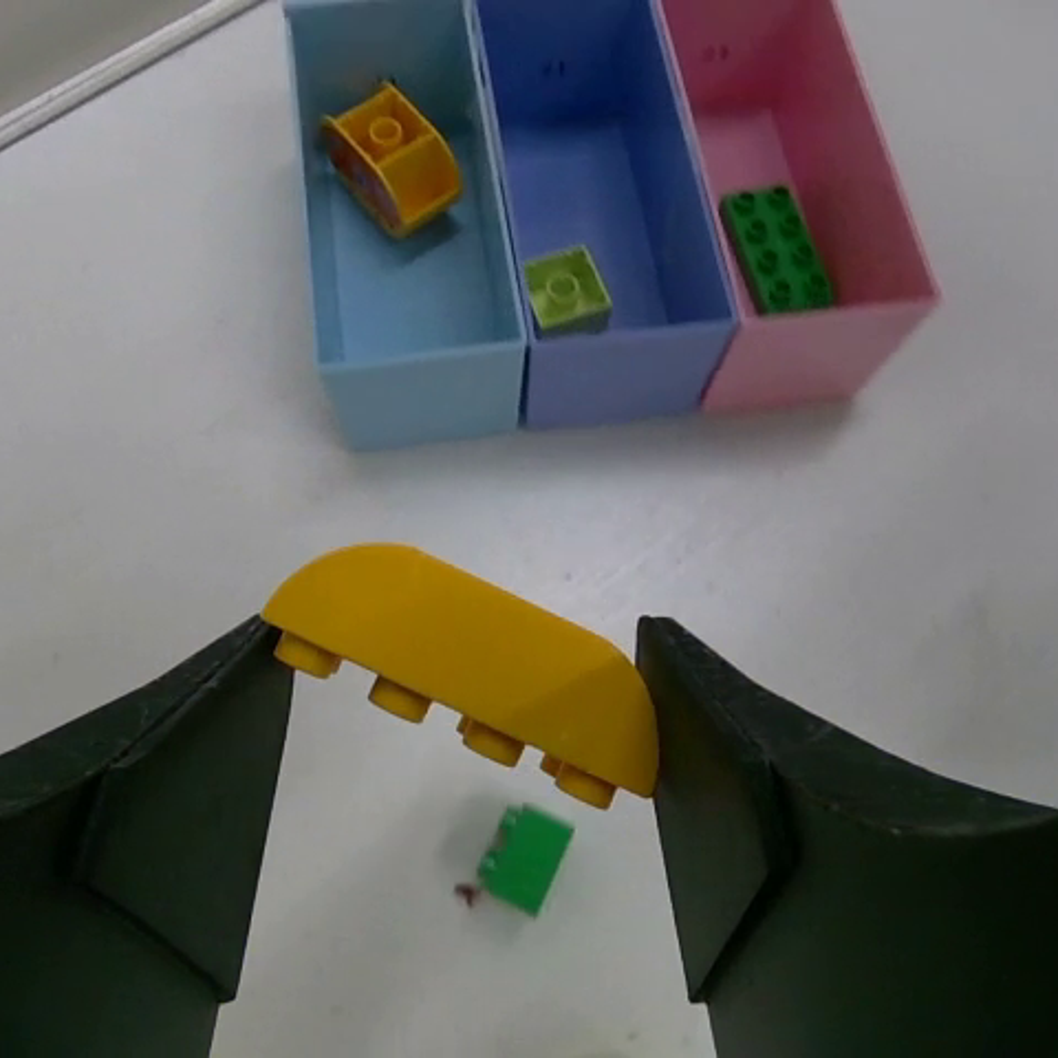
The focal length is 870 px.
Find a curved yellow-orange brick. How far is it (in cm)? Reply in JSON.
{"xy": [448, 638], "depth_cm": 12.6}
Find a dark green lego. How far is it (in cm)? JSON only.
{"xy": [516, 869], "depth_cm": 28.4}
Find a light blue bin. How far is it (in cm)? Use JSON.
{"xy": [417, 318], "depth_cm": 37.6}
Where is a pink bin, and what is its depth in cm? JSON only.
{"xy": [781, 109], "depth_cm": 40.3}
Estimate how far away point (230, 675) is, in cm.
11.6
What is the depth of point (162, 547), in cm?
34.8
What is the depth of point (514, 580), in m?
0.34
